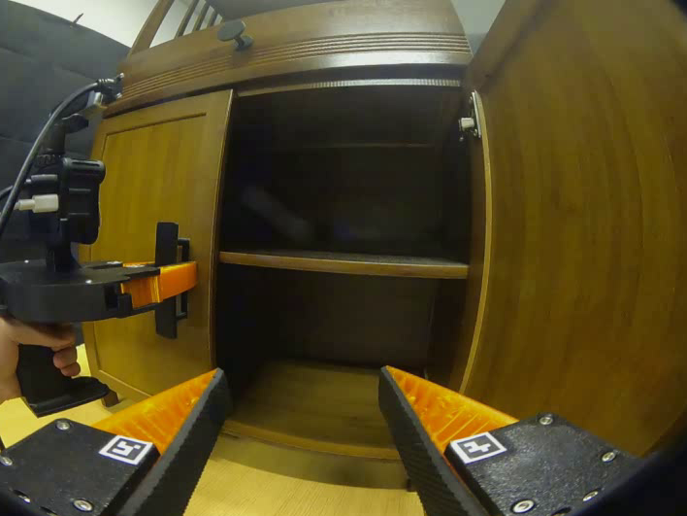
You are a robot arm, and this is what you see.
(1) How far away does the point at (173,329) sit from the point where this was shot? Answer in cm.
Solution: approx. 27.7 cm
(2) Now find how far the point at (197,258) is from the point at (236,45). Answer in cm.
Solution: approx. 30.8 cm
(3) Is the point at (236,45) more distant from the camera than 50 cm? Answer yes or no.
Solution: no
(4) I need to know: is the point at (197,258) over 23 cm from the camera? Answer yes or no.
Solution: yes
(5) Guess how far the point at (199,122) is from the lens. Answer in cm.
Solution: approx. 30.2 cm
(6) Find the distance between the point at (170,421) and the point at (199,122). Answer in cm.
Solution: approx. 34.4 cm
